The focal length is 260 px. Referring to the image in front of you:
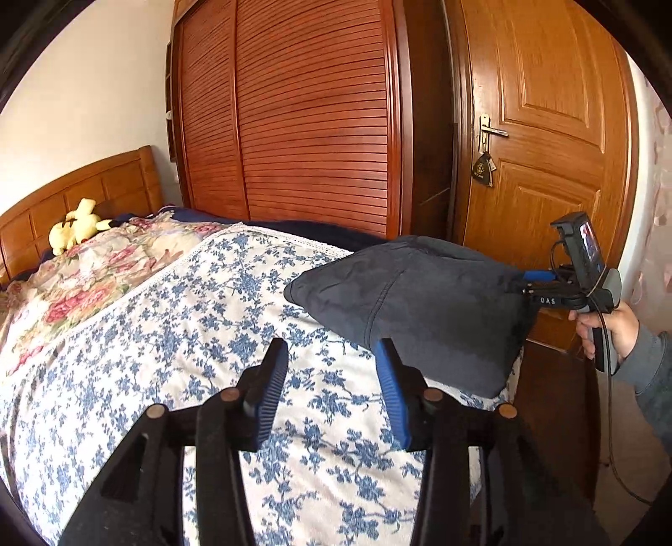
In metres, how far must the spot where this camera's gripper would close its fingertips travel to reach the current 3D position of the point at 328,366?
0.27

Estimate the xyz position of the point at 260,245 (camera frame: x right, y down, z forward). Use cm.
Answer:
(-20.2, -9.3, 69.4)

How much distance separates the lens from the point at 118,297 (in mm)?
582

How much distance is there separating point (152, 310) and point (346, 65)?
2.712ft

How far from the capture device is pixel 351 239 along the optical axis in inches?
26.25

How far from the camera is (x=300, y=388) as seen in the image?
1.148 feet

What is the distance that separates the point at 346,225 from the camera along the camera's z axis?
791mm

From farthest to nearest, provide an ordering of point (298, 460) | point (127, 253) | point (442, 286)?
point (127, 253), point (442, 286), point (298, 460)

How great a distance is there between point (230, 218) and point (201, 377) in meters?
1.01

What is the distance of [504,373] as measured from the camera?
0.23 meters

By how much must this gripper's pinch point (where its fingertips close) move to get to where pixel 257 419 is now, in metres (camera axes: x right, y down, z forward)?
(-0.025, 0.012, -0.056)

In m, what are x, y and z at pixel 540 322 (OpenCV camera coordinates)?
(1.075, 0.226, 1.009)

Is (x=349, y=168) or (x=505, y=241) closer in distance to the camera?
(x=349, y=168)

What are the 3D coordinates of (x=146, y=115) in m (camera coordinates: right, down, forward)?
(-1.383, -1.213, 1.237)

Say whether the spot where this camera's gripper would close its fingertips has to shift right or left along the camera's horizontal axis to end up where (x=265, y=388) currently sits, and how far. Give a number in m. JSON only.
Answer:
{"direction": "left", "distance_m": 0.025}

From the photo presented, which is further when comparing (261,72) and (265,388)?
(261,72)

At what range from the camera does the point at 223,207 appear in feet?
3.98

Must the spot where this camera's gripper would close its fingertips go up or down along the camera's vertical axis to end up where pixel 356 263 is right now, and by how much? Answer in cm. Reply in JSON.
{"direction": "up", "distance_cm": 6.2}

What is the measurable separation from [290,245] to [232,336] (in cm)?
30.4

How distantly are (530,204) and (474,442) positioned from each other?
3.744ft

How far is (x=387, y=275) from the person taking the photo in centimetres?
40.2

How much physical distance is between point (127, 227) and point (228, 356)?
1321mm

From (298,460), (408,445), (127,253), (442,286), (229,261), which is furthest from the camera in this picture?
(127,253)

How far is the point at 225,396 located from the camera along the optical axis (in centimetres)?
7.8

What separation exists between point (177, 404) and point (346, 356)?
11.21 inches

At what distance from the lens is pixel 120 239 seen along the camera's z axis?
3.387ft

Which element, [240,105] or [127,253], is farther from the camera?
[127,253]
